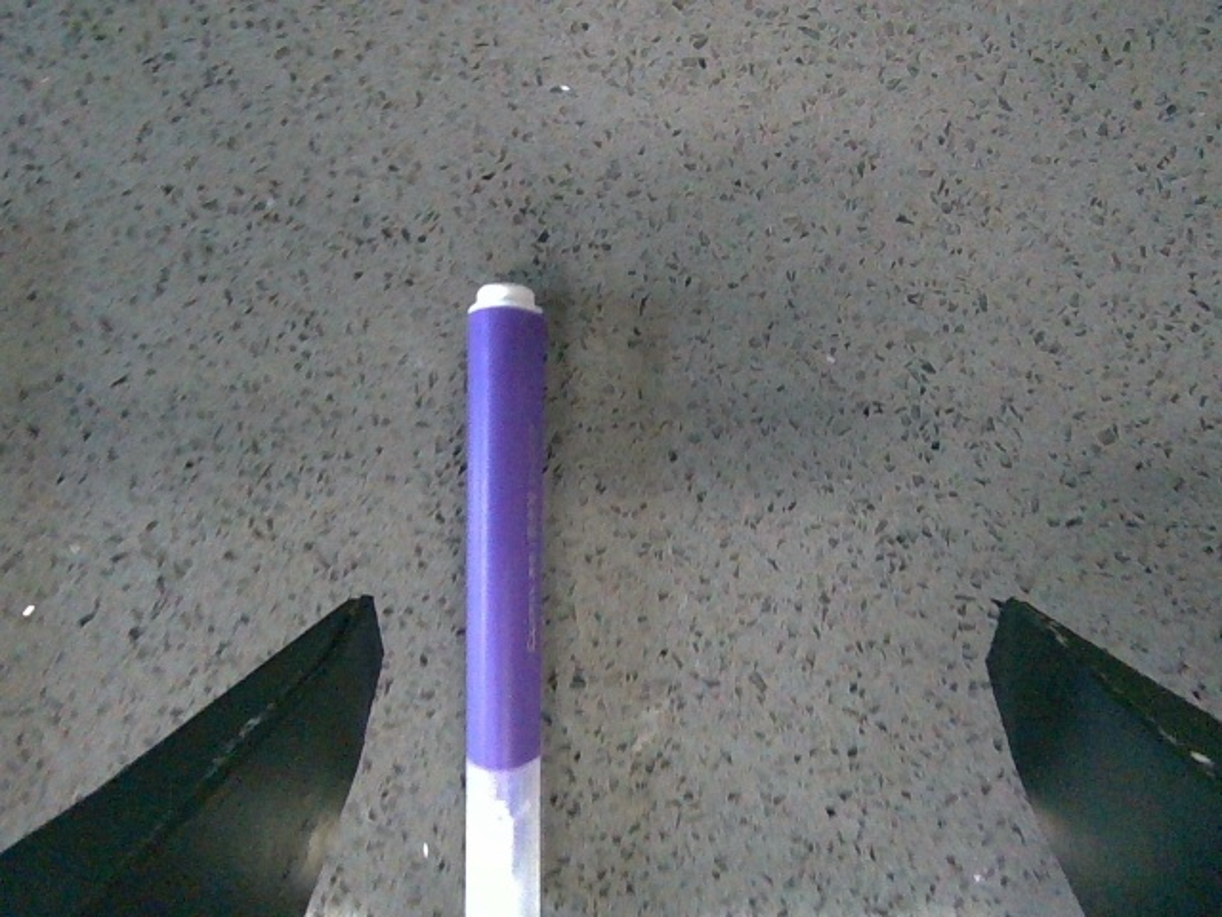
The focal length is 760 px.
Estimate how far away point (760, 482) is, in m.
0.165
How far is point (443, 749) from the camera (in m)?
0.162
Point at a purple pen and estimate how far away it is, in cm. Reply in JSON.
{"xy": [506, 537], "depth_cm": 15.1}
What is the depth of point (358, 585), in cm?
16.2
